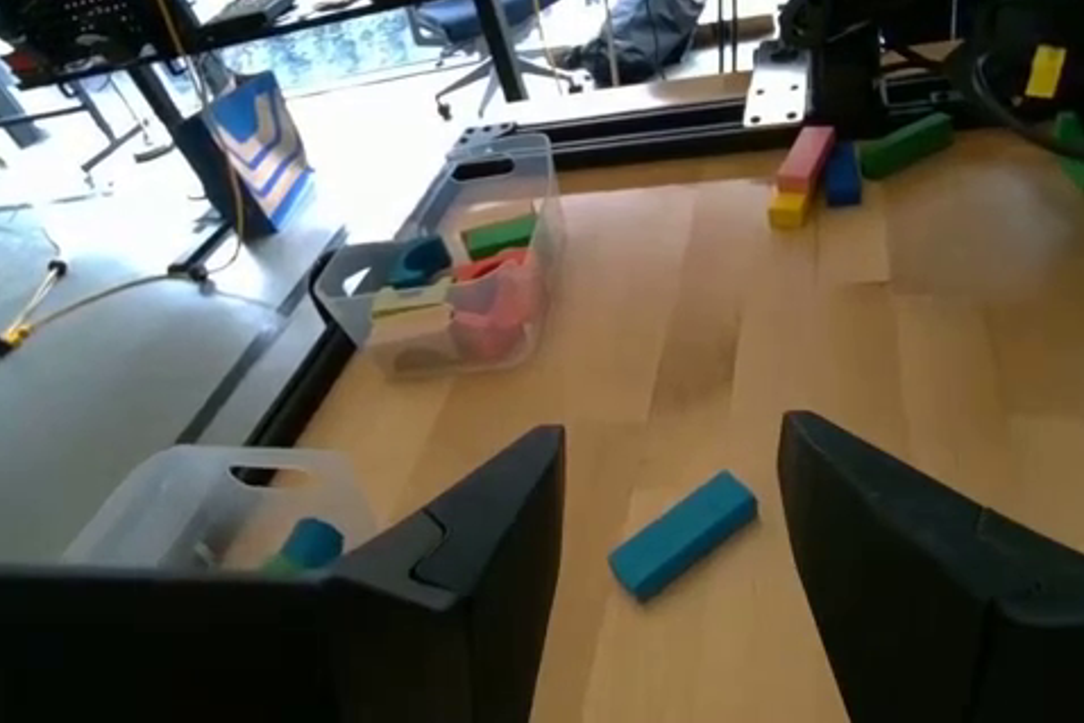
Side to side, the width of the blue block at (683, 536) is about three centimetres.
